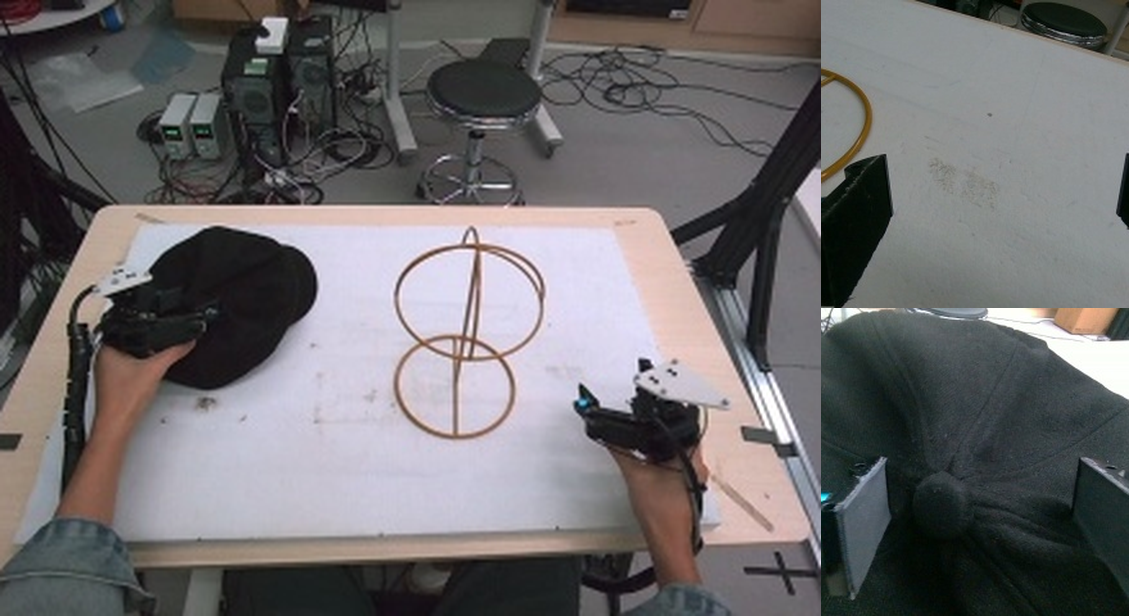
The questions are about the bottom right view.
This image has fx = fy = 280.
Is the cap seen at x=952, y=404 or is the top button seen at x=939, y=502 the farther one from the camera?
The cap
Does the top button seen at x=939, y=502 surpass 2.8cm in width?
No
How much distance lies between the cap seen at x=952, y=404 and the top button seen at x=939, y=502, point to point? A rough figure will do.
4cm
